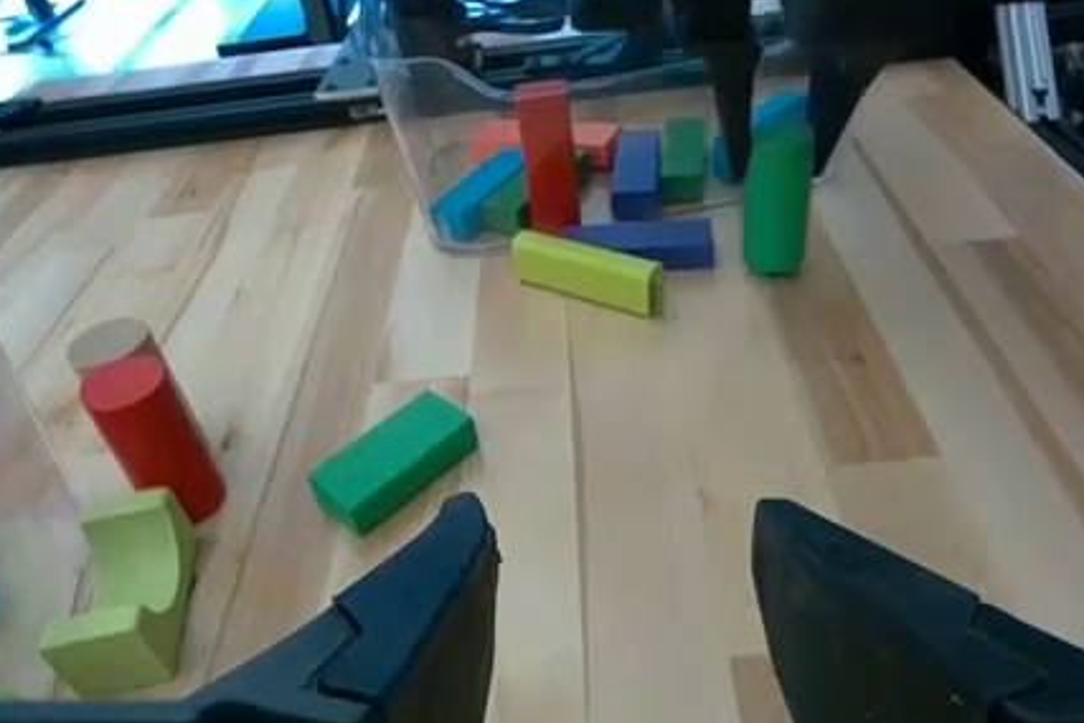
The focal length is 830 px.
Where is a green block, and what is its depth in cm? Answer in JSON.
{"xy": [420, 442], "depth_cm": 31.1}
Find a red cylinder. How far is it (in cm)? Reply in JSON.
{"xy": [130, 399], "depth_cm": 27.7}
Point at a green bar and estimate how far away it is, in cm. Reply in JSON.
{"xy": [780, 158], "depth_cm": 35.1}
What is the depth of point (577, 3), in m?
0.297
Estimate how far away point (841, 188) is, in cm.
44.4
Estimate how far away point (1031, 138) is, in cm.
46.3
